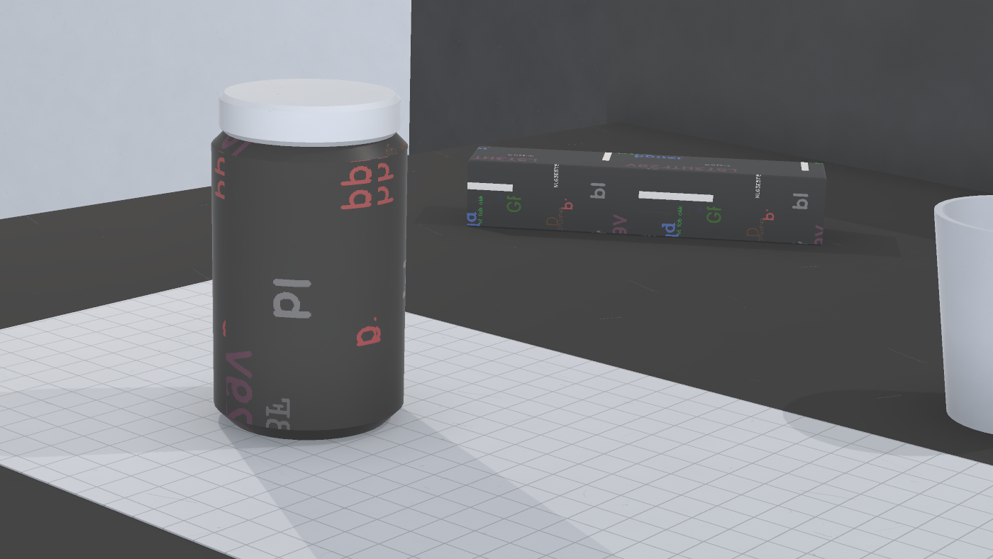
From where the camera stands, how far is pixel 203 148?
12.393 ft

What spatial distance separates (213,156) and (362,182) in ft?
0.199

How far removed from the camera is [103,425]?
0.763 meters

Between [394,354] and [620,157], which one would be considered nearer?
[394,354]

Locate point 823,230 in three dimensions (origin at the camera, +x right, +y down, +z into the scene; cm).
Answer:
(18.6, -2.8, 112.4)

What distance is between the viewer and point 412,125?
2507 mm

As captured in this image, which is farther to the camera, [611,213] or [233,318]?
[611,213]

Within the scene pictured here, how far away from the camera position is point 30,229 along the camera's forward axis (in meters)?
1.076

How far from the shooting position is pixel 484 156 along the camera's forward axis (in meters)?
1.113

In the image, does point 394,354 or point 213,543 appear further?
point 394,354

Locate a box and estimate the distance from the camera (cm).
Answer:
[647,195], 109.3 cm

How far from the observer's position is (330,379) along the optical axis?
2.433 feet

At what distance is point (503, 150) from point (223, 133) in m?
0.398

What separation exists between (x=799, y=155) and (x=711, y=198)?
269 millimetres

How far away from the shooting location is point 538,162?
3.606 feet

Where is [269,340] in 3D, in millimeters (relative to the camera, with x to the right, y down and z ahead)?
(-85, 23, 738)

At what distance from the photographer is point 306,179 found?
72.1 centimetres

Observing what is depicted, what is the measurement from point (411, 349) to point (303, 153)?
0.568 feet
